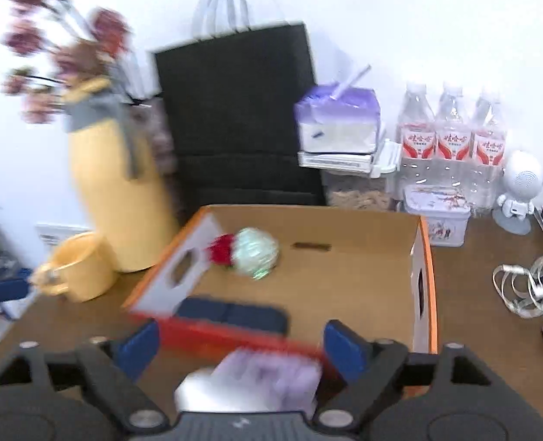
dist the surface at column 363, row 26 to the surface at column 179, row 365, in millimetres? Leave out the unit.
551
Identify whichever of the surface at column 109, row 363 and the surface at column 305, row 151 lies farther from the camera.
surface at column 305, row 151
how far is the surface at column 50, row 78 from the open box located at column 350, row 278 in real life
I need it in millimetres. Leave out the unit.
640
